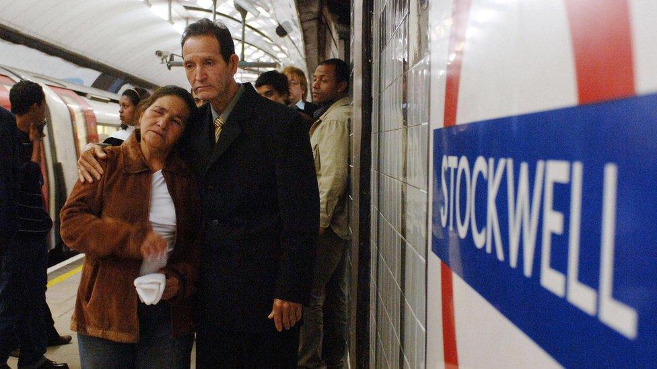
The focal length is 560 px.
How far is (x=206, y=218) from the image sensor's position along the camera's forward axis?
2.11 metres

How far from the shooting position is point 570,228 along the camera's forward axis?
55 centimetres

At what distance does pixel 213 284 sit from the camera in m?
2.08

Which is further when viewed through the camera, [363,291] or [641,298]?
[363,291]

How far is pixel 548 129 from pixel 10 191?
2.78m

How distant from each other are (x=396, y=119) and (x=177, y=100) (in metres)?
0.82

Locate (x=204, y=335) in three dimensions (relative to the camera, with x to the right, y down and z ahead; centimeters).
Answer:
(-47, 58, 212)

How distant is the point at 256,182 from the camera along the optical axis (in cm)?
203

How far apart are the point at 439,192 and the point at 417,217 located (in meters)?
0.32

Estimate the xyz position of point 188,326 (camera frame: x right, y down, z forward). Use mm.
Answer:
(-511, 520, 2041)

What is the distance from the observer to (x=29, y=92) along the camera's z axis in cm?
355

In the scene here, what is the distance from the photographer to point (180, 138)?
2143 mm

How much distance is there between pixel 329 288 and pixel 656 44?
3.36 m

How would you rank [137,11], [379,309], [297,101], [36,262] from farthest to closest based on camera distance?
[137,11]
[297,101]
[36,262]
[379,309]

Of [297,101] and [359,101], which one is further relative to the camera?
[297,101]

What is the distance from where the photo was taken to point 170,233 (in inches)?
78.9

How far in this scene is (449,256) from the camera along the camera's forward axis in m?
1.02

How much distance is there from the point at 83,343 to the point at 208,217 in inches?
23.8

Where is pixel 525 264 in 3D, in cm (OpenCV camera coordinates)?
(23, 9, 66)

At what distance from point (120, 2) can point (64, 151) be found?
6.73m

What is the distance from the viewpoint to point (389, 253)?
2025 millimetres

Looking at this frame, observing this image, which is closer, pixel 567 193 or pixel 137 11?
pixel 567 193

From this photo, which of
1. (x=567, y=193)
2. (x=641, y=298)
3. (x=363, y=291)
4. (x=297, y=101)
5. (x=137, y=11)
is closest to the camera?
(x=641, y=298)
